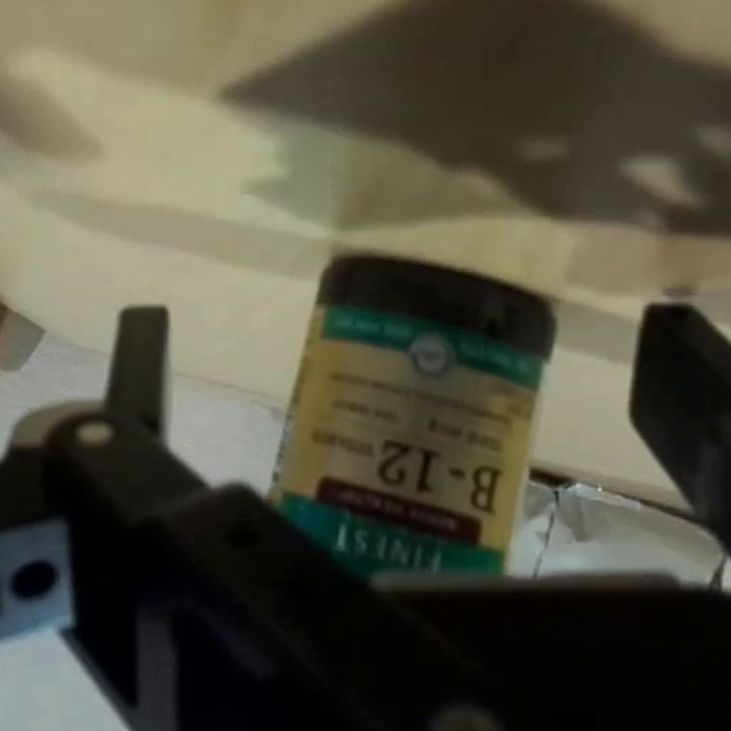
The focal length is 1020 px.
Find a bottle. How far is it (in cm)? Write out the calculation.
Pixel: (408, 424)
Opposite edges: (291, 396), (530, 447)
Apparent span = sqrt((530 - 291)^2 + (447 - 396)^2) = 244 px
Actual span ≈ 4.7 cm
Distance = focal length * actual span / apparent span = 1020 * 4.7 / 244 = 19.6 cm
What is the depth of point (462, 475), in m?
0.186
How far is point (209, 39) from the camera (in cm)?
11.7
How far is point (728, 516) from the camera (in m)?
0.137
